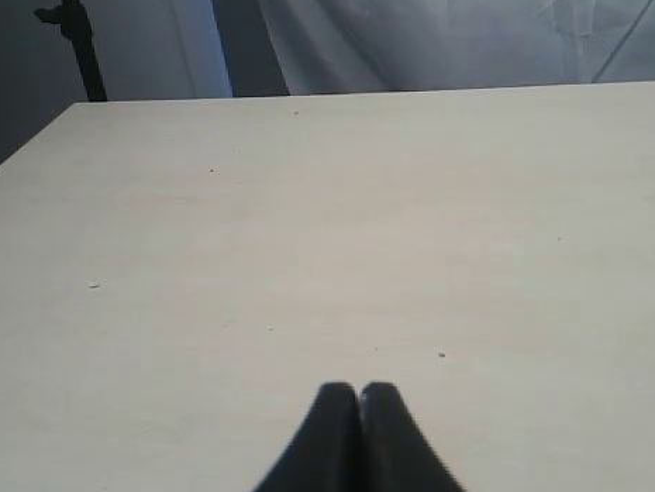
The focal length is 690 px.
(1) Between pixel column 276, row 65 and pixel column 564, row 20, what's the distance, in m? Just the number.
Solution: 0.416
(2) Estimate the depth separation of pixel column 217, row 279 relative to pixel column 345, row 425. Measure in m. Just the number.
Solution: 0.354
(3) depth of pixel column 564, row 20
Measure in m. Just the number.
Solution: 0.756
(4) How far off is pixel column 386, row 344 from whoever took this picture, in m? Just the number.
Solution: 0.382
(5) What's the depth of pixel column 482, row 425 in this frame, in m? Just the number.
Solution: 0.327
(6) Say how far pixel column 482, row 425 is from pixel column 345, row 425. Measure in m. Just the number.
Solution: 0.247
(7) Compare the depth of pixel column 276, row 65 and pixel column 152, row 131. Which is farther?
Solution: pixel column 276, row 65
